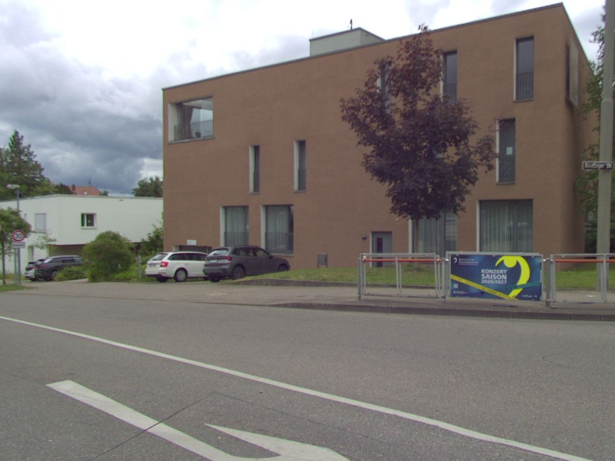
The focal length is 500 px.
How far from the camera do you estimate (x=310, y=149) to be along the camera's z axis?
25471 millimetres

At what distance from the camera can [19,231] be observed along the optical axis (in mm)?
27973

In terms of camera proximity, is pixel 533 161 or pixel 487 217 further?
pixel 487 217

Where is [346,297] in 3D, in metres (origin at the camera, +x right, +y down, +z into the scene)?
(0.99, 1.65, 12.69)

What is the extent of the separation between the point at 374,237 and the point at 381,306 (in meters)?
12.9

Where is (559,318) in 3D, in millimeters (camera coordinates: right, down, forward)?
(4677, 1580, 9067)

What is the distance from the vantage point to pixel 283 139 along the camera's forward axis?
86.7 ft

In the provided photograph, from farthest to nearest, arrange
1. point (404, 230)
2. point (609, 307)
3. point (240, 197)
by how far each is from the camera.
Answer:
1. point (240, 197)
2. point (404, 230)
3. point (609, 307)

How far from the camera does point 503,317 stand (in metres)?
9.46

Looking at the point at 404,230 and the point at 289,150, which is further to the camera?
the point at 289,150

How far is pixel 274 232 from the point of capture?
27646 mm

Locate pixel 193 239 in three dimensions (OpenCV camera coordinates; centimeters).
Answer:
(-677, 52, 3061)

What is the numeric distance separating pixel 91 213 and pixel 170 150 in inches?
929

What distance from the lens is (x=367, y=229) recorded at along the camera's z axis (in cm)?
2352

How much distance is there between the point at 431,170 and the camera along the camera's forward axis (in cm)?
1531

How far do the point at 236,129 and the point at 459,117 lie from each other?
15720 mm

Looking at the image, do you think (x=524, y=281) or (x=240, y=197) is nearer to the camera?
(x=524, y=281)

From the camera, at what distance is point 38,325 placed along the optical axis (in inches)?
438

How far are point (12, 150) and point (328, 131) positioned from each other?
75067 millimetres

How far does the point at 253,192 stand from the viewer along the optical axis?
28.1 m

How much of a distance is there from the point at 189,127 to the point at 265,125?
295 inches

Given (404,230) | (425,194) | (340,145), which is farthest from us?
(340,145)

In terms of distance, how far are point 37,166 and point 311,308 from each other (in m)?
78.0
